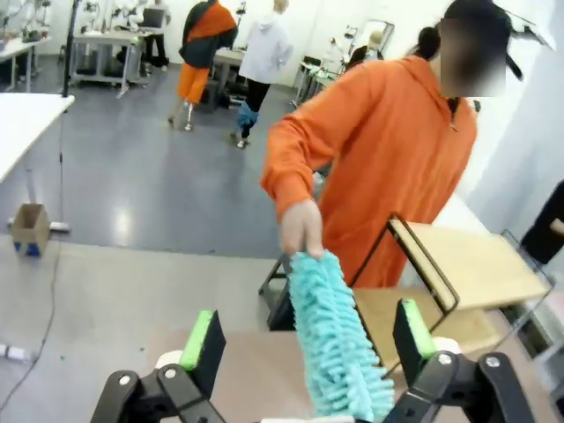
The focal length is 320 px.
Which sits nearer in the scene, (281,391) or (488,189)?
(281,391)

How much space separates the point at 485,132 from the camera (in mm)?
1802

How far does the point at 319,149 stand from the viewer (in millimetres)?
667

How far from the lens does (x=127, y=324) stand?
1.452 m

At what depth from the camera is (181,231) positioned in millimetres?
2135

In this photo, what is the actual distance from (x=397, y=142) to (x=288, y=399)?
0.610 m

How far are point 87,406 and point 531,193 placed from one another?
3.316m

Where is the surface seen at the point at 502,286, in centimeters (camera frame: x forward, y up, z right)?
(50.4, -11.3, 40.8)

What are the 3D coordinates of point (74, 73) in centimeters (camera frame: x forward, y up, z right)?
(368.5, 235.8, -328.5)

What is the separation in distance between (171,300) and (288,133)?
136.6 cm

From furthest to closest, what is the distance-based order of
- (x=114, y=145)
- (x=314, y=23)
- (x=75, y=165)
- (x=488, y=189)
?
(x=314, y=23) > (x=114, y=145) > (x=75, y=165) > (x=488, y=189)

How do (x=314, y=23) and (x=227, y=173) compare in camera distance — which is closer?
(x=227, y=173)

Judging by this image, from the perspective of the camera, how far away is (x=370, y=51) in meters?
3.223

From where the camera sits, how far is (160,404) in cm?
8.9

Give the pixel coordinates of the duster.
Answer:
(340, 352)

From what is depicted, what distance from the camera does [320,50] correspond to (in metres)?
5.594

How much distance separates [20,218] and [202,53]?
8.047ft

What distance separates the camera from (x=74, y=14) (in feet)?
3.544
